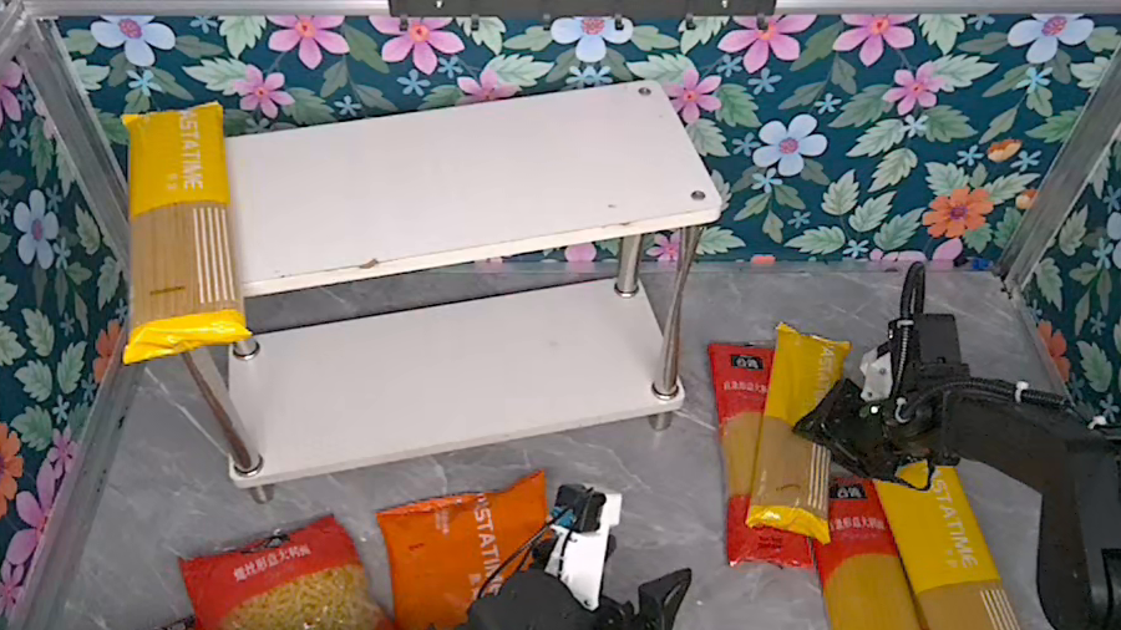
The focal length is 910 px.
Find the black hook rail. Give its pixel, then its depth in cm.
(472, 3), 93.3 cm
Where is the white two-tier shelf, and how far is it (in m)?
(516, 265), 1.267 m
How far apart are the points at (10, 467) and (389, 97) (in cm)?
58.5
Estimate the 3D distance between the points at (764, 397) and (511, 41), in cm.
49.8
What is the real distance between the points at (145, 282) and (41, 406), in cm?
44.8
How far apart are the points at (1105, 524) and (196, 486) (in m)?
0.873
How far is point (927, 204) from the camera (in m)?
1.189
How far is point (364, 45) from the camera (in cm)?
101.5
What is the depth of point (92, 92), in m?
1.065
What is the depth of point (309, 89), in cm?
106.4
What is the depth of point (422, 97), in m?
1.073
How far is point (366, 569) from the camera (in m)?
0.958
